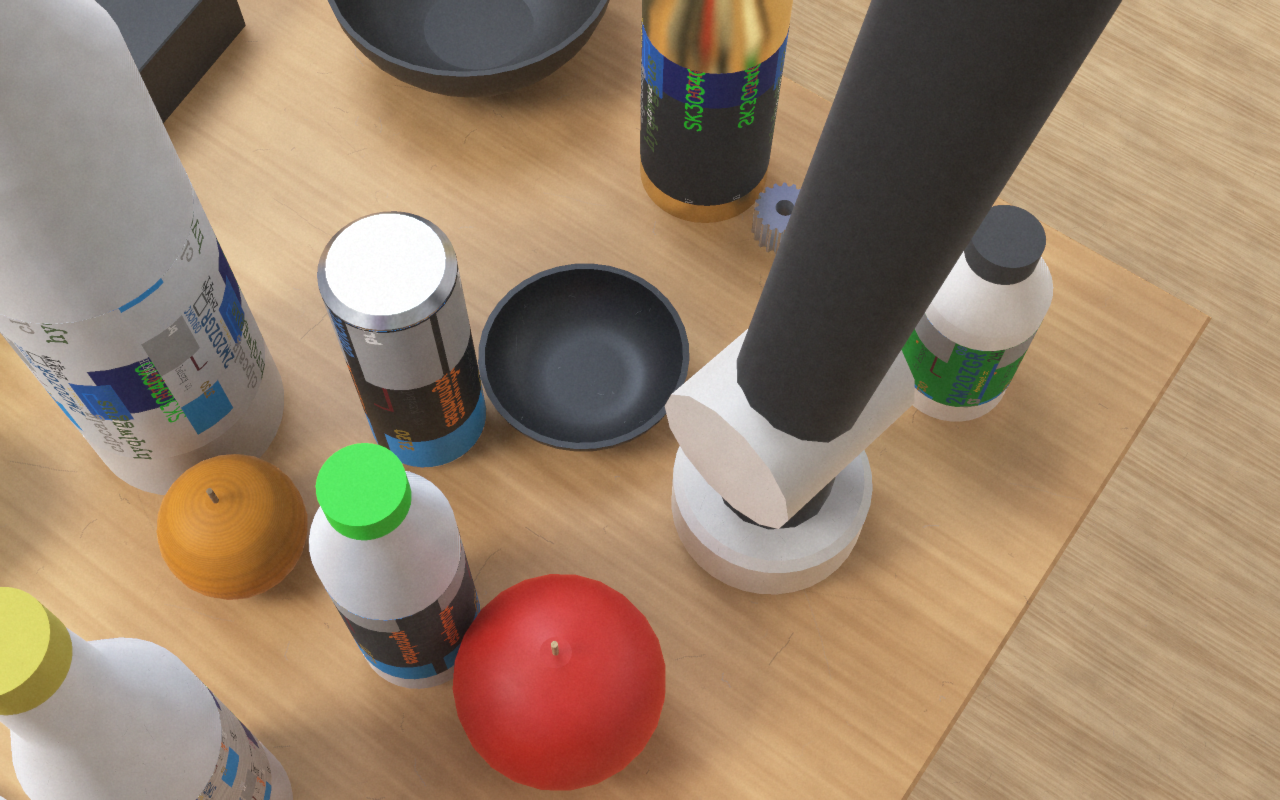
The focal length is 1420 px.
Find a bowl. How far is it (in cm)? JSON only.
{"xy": [583, 356], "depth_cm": 66.7}
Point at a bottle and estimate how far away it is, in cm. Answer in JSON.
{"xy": [393, 565], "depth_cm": 49.2}
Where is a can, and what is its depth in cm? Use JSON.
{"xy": [405, 335], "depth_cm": 53.4}
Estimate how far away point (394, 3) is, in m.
0.755
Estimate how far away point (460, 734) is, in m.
0.591
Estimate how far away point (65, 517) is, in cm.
63.3
